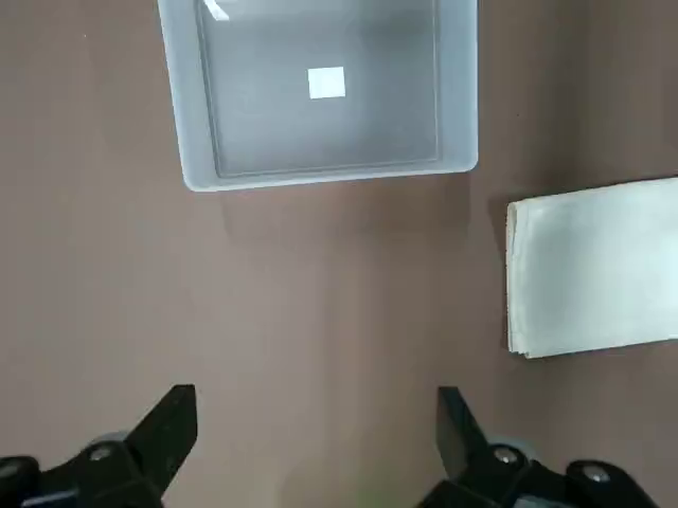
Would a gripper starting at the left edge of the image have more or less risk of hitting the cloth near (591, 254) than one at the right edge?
less
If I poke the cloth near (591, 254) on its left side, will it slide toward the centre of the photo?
no
